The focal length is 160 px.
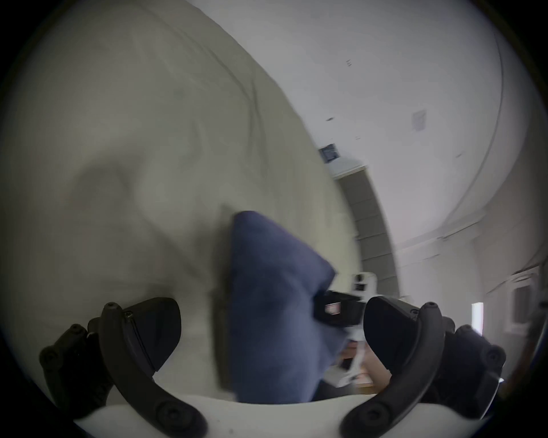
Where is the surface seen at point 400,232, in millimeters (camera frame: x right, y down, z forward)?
(2016, 210, 2083)

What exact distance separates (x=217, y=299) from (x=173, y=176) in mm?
97

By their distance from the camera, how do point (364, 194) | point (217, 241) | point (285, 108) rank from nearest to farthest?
point (217, 241), point (285, 108), point (364, 194)

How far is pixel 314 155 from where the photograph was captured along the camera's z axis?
762 millimetres

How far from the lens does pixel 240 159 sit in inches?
7.27

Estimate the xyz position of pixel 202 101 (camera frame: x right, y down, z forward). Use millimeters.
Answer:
(-84, -139, 145)

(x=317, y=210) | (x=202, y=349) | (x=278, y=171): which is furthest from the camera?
(x=317, y=210)

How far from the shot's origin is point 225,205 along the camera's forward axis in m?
0.145

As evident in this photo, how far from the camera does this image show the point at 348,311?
0.586ft

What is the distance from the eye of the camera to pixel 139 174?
0.079m

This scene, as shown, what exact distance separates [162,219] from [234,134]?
0.148 meters

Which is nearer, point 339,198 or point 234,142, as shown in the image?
point 234,142

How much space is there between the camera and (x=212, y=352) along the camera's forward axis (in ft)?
0.281

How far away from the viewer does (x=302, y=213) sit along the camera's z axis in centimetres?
33.1

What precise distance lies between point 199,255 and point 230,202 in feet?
0.206

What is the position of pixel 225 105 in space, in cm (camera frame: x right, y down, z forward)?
(-6.9, -16.0, 18.4)

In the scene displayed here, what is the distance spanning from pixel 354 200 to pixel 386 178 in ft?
1.938

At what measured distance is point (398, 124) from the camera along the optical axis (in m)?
0.909

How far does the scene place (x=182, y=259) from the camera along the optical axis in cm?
9.4

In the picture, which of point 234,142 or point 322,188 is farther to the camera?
point 322,188

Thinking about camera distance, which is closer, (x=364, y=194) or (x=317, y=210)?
(x=317, y=210)

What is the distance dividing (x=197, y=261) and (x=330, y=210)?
60.6 centimetres

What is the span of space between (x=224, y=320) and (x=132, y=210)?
0.101 m
